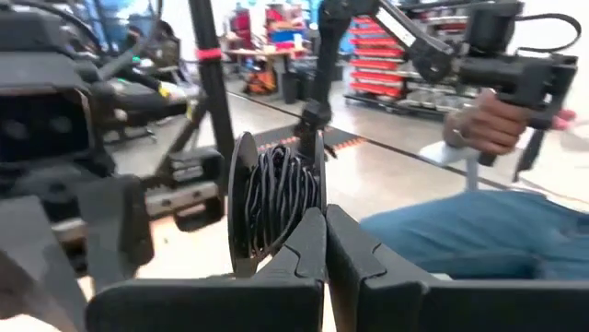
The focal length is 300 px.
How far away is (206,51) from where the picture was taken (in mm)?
594

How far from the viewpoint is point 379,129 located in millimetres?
3404

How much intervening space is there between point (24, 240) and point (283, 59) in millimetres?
5195

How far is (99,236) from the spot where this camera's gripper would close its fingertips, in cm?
11.2

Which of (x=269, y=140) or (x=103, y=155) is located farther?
(x=269, y=140)

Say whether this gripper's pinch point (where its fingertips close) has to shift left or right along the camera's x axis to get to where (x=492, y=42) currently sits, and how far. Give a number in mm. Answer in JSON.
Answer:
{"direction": "right", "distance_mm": 235}

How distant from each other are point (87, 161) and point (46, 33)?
0.08 metres

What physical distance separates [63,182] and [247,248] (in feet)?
0.35

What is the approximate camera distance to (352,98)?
4418 millimetres

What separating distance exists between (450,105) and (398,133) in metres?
0.66

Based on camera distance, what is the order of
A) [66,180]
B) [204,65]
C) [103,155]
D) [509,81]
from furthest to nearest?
[204,65]
[509,81]
[103,155]
[66,180]

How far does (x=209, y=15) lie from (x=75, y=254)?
1.822 feet

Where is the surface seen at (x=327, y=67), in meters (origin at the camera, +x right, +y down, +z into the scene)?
(0.073, -0.246, 0.724)

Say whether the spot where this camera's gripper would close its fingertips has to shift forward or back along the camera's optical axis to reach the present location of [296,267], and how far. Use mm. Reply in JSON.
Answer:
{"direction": "back", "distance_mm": 48}

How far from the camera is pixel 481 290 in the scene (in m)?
0.04

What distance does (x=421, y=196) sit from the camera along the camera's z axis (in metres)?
2.11

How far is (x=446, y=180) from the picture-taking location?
90.10 inches

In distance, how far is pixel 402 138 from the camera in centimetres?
310.7

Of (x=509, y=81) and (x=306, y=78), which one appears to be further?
(x=306, y=78)

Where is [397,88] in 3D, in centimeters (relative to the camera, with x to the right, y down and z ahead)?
(125.9, -100.6, 374.1)

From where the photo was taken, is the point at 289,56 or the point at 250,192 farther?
the point at 289,56

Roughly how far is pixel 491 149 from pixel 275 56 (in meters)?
5.07

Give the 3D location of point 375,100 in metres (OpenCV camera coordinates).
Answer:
(1.060, -0.936, 4.048)

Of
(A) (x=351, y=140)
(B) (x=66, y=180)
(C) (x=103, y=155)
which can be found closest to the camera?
(B) (x=66, y=180)

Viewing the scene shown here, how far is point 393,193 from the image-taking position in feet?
7.15

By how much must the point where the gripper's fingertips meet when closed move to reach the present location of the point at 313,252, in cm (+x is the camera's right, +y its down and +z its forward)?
(-0.6, 0.0, -4.0)

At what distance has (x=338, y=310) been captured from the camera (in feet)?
0.26
